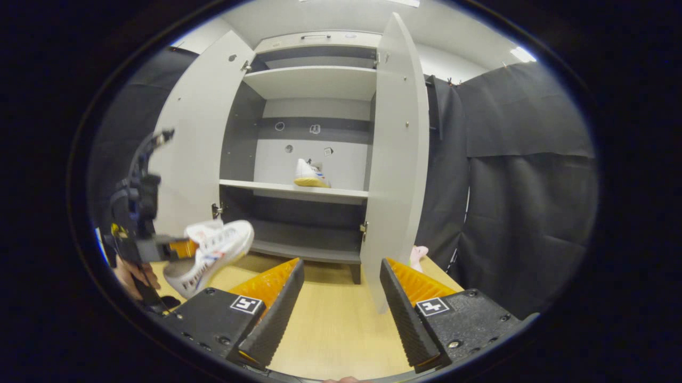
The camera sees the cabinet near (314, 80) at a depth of 48.0 cm.
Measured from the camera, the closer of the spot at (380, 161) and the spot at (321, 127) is the spot at (380, 161).
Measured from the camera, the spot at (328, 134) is 67.3 cm away.
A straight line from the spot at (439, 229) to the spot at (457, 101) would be 106.4 cm long.
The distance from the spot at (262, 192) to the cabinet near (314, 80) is 55.2 cm.
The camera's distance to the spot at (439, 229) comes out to 96.1 cm.
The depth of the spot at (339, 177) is 70.0 cm.
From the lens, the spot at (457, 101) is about 84.0 cm away.
